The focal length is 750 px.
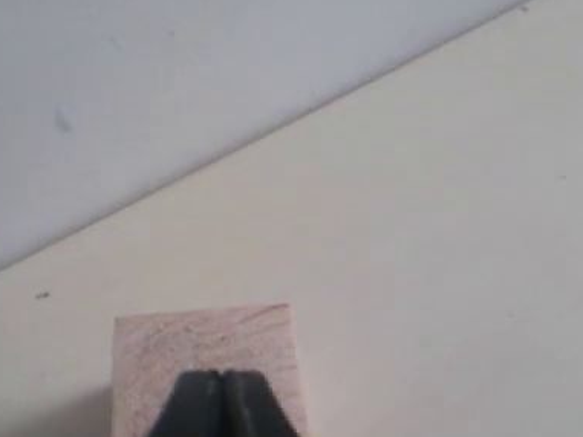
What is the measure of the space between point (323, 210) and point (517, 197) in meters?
0.058

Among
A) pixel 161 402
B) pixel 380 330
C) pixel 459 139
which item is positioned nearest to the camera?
pixel 161 402

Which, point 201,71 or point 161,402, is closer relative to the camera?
point 161,402

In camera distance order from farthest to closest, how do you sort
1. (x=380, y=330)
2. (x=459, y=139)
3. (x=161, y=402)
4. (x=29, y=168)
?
(x=459, y=139) > (x=380, y=330) > (x=29, y=168) > (x=161, y=402)

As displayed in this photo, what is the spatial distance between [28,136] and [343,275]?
94 mm

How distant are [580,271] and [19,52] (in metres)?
0.160

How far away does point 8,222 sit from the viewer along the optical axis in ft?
0.653

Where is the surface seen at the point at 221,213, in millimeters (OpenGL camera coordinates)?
(-21, 2, -225)

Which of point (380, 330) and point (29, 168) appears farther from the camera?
point (380, 330)

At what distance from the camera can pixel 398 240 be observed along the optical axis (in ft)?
0.731

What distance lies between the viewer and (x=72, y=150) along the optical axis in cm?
19.1

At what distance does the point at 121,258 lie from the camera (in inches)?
8.46

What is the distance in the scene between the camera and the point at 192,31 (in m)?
0.183

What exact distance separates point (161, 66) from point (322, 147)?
0.069 metres

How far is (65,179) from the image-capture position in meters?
0.199

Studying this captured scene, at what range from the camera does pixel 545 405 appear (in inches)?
7.82

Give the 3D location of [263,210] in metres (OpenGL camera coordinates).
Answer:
(-0.008, 0.003, -0.226)

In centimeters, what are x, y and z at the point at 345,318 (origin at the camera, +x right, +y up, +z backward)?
(1.5, -2.8, -20.9)

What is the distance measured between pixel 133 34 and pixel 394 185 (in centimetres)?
9.7

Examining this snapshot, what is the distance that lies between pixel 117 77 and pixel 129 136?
0.96 inches

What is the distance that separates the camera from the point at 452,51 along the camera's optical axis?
0.864ft

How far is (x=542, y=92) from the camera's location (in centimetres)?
25.5
